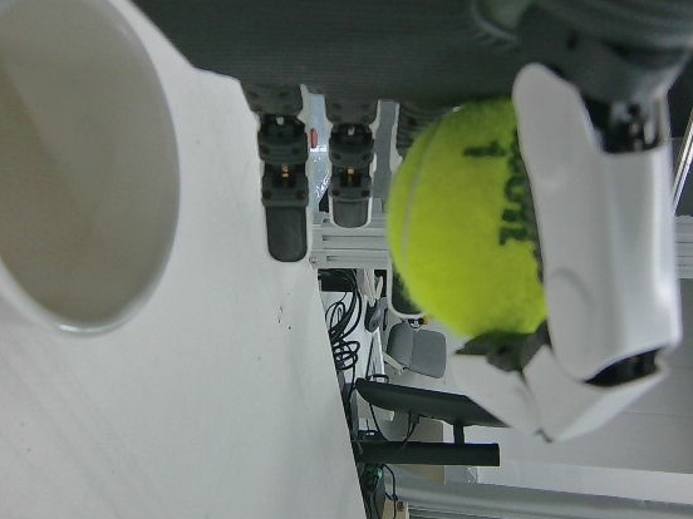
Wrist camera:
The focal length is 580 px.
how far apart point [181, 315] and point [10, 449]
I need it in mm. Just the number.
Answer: 149
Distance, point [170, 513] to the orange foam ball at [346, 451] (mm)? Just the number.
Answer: not visible
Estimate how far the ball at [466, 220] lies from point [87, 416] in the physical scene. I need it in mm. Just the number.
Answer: 264
